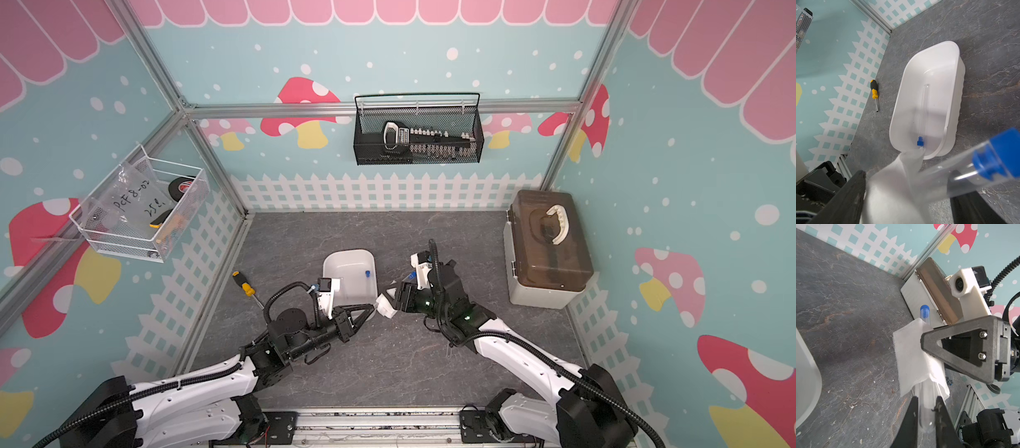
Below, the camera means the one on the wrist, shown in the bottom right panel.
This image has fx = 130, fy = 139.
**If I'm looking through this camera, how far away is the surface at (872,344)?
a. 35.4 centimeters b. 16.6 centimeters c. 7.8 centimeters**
a

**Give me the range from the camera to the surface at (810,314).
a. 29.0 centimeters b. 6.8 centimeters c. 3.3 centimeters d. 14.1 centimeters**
a

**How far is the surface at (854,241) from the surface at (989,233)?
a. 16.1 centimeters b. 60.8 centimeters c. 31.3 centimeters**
b

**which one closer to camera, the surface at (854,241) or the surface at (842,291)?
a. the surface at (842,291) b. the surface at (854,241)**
a

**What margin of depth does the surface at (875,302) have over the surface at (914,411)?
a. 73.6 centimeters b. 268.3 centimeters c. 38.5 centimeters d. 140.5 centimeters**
c

